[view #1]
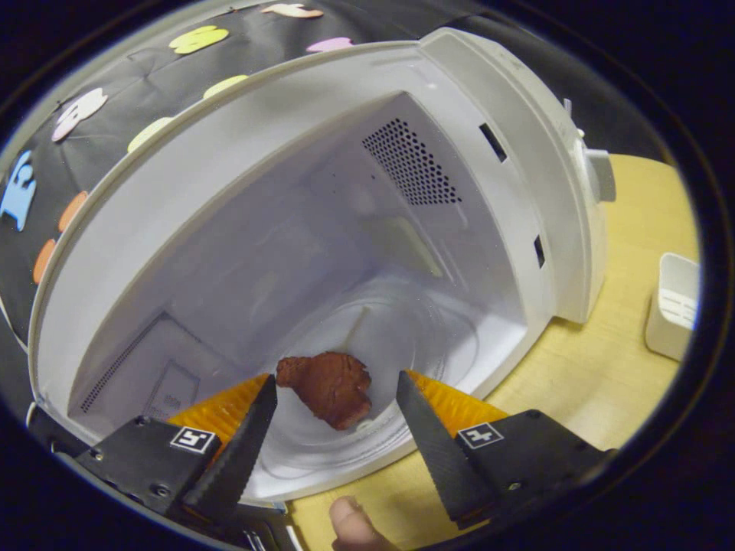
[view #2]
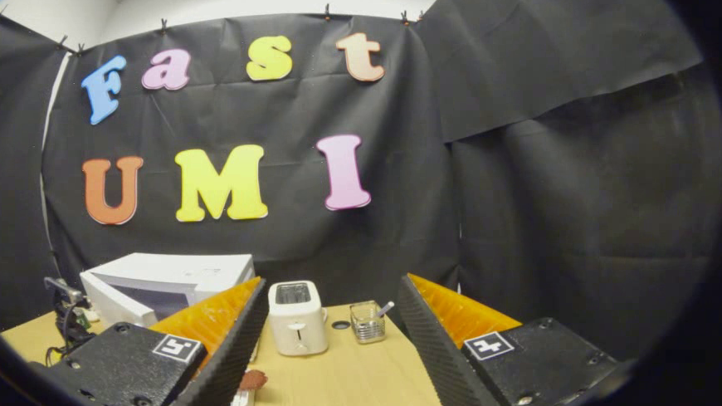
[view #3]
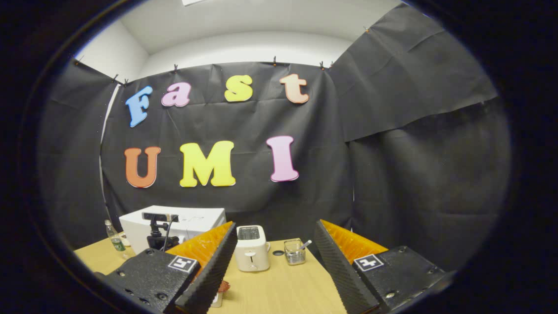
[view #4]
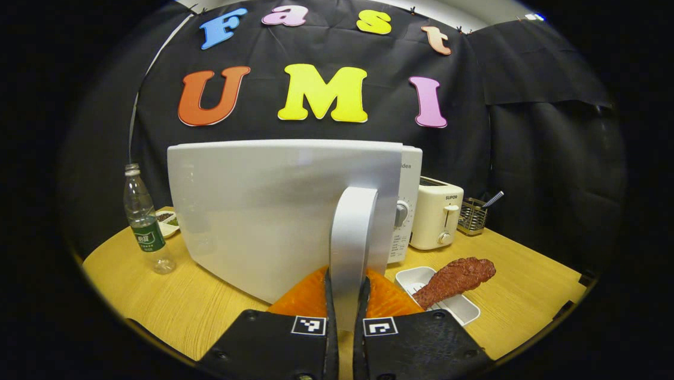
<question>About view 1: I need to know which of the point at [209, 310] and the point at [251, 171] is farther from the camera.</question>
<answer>The point at [209, 310] lies farther out.</answer>
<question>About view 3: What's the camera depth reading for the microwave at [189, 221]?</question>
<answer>It's roughly 46.8cm from the lens.</answer>
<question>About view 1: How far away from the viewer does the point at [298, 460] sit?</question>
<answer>14.1cm from the camera.</answer>
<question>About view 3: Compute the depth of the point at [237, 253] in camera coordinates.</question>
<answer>About 44.7cm.</answer>
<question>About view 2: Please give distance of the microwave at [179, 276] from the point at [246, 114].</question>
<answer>Roughly 69.1cm in a straight line.</answer>
